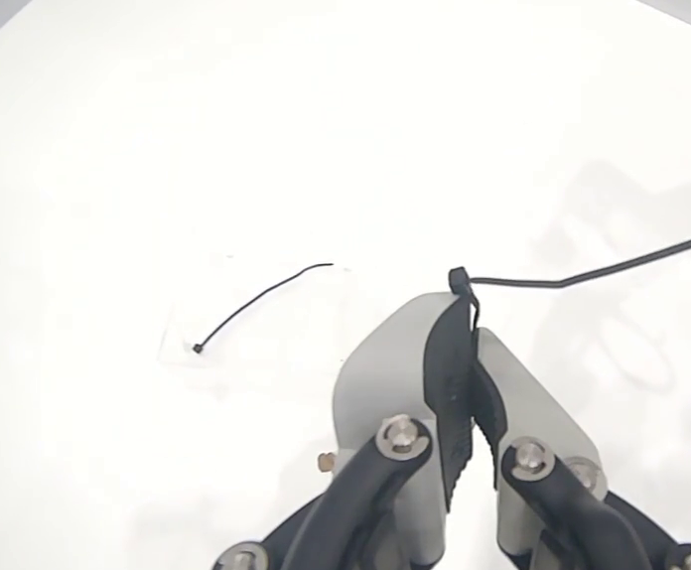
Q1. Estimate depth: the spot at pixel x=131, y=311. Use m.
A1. ~0.313 metres

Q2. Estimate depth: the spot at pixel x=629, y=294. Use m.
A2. ~0.322 metres

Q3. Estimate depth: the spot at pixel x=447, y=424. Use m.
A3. ~0.106 metres

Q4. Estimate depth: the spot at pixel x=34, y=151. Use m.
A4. ~0.363 metres

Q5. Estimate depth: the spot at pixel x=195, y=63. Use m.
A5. ~0.408 metres

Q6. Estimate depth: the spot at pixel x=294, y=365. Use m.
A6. ~0.298 metres

